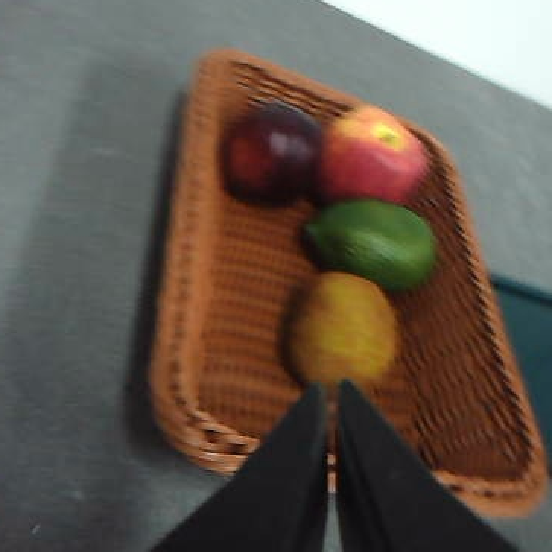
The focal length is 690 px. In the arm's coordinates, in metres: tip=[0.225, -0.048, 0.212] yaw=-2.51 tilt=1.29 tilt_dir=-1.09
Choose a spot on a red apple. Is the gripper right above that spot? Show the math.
Red apple: at (370, 154)
Spot straight below the gripper: below the image
Error right in the image: about 0.077 m
Error up in the image: about 0.287 m
Image right, in the arm's axes = (cos(yaw), sin(yaw)) = (cos(-2.51), sin(-2.51)) = (-0.807, -0.590)
Image up, in the arm's axes = (-sin(yaw), cos(yaw)) = (0.590, -0.807)
Move = error right * image right + error up * image up = 0.077 * (-0.807, -0.590) + 0.287 * (0.590, -0.807) = (0.107, -0.277) m
Target = tip + move = (0.225, -0.048) + (0.107, -0.277) = (0.332, -0.325) m
Distance to move = sqrt(0.107^2 + (-0.277)^2) = 0.297 m
Lined up (within 0.02 m)? 0.297 >= 0.02, so no
